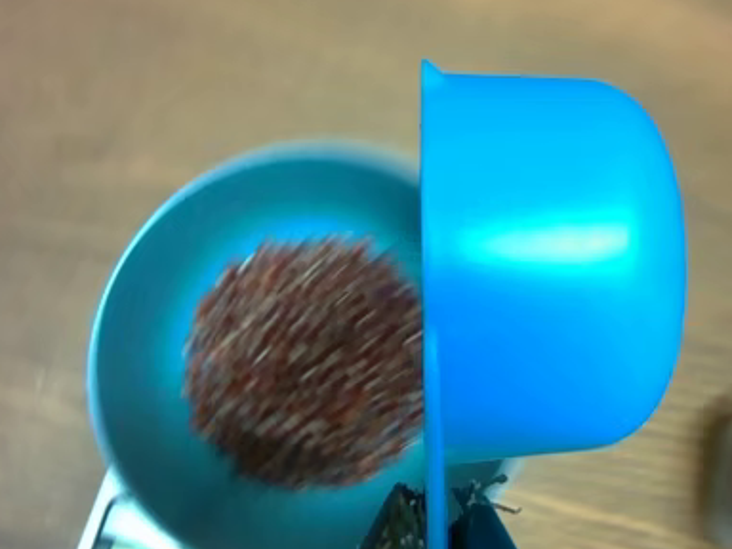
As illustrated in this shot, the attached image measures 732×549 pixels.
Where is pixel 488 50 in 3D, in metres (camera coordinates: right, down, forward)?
(0.080, -0.145, 0.398)

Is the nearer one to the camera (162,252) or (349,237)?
(162,252)

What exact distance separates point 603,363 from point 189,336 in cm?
22.7

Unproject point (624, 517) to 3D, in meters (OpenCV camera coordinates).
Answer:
(0.151, 0.143, 0.340)

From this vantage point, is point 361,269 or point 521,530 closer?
point 361,269

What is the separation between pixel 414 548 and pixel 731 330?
0.39 meters

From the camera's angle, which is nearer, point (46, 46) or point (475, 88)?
point (475, 88)

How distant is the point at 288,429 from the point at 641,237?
0.713 feet

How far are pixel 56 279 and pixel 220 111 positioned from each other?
12.4 centimetres

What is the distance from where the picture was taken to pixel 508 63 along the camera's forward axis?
398 millimetres

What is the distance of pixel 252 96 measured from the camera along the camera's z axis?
14.59 inches

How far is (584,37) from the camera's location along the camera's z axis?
41.1cm

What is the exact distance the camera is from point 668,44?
0.42 m

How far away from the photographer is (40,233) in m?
0.34

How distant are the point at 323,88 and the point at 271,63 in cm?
3.2

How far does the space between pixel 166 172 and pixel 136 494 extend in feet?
0.61

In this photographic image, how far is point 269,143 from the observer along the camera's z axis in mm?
365

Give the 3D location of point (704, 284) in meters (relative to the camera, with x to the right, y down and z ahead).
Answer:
(0.223, 0.007, 0.381)

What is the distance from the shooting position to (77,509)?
31.2 cm

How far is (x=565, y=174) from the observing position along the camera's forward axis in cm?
9.8

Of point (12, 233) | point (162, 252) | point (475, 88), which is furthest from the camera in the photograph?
point (12, 233)

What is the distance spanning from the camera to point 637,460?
0.35 m

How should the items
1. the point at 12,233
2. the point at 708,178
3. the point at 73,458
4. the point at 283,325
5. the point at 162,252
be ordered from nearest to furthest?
the point at 162,252 < the point at 283,325 < the point at 73,458 < the point at 12,233 < the point at 708,178
